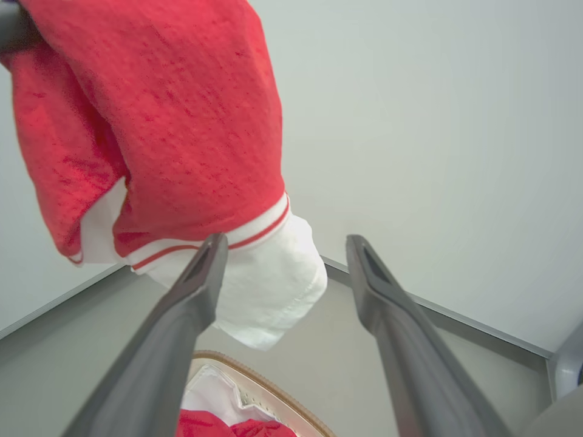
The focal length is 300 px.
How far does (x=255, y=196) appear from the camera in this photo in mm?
158

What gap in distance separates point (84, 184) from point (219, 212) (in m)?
0.062

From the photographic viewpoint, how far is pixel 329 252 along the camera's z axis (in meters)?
0.780

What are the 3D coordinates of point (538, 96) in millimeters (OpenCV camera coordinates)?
(381, -188, 467)

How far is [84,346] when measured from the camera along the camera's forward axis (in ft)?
1.959

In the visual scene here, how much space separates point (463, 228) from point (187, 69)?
0.618 m

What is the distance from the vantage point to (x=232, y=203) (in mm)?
153

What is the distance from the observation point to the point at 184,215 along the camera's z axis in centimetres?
14.6

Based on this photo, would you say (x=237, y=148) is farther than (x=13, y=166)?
No

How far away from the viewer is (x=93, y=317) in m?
0.664

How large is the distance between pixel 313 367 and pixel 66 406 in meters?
0.464

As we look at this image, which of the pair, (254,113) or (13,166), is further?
(13,166)

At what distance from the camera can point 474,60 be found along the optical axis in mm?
485

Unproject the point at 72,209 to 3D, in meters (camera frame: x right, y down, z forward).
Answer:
(-0.097, -0.004, 0.125)

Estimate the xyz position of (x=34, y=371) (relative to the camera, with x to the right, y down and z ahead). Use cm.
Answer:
(-50.3, 30.1, 54.0)

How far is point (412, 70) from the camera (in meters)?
0.530

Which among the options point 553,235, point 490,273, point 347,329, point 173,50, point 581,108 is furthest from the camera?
point 347,329

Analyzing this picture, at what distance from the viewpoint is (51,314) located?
65.4cm

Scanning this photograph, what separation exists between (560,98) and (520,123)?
0.193ft

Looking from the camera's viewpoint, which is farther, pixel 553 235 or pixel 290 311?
pixel 553 235

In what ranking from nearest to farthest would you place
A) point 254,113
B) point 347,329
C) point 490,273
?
point 254,113
point 490,273
point 347,329

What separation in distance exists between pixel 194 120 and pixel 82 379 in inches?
25.54

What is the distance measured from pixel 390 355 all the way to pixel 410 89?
0.574 meters
